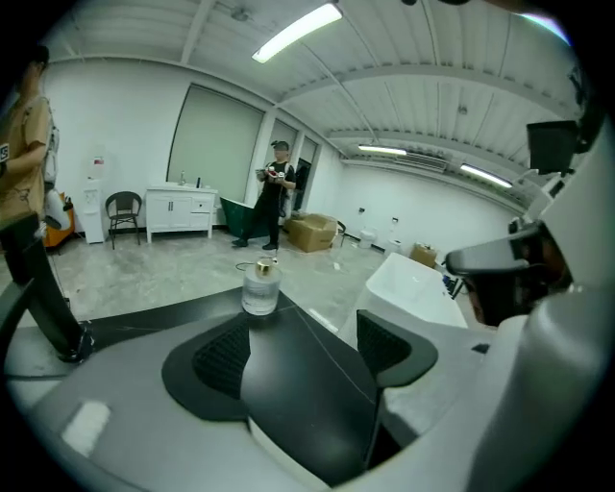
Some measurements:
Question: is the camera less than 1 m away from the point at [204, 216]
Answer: No.

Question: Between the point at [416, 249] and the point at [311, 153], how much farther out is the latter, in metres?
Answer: 0.71 m.

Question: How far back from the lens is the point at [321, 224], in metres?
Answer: 2.94 m.

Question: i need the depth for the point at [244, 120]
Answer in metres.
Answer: 2.26 m.

